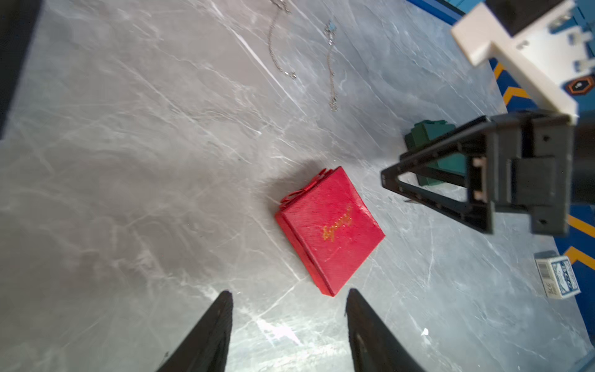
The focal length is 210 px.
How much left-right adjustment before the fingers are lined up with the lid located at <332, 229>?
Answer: Right 1.5 inches
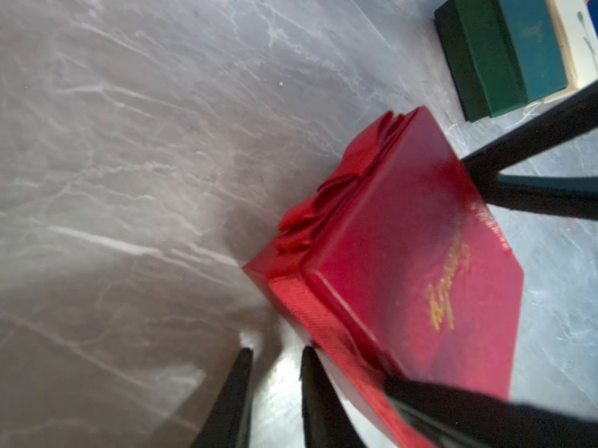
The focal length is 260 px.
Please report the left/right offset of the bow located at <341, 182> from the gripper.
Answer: Right 0.7 inches
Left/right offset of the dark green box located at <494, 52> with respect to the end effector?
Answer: Right 5.5 inches
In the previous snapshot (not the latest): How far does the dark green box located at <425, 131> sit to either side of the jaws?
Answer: Right 7.8 inches
